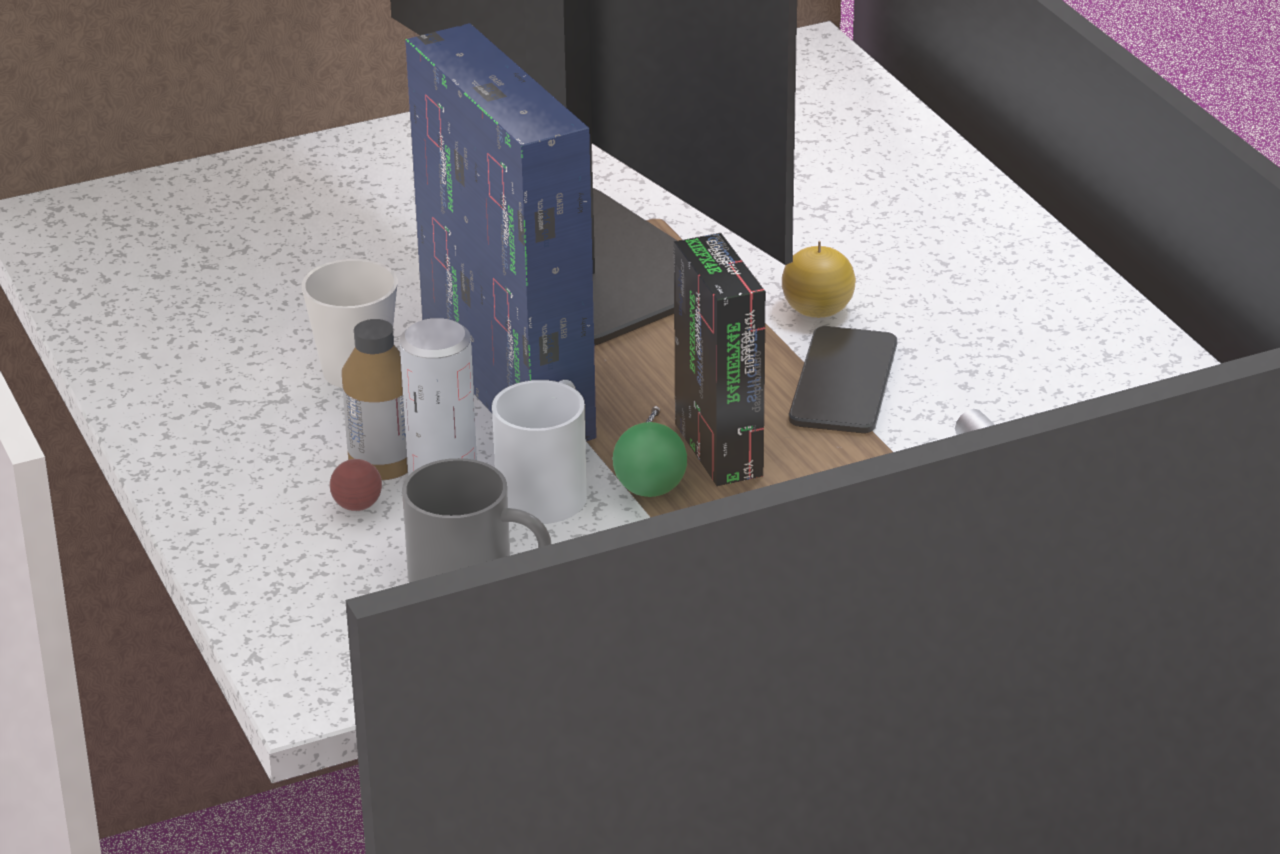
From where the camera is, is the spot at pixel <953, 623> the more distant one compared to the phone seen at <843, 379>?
no
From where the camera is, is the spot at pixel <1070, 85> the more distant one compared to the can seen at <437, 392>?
yes
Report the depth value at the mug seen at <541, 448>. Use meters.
About 2.31 m from the camera.
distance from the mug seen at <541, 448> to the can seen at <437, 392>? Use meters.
They're about 0.09 m apart.
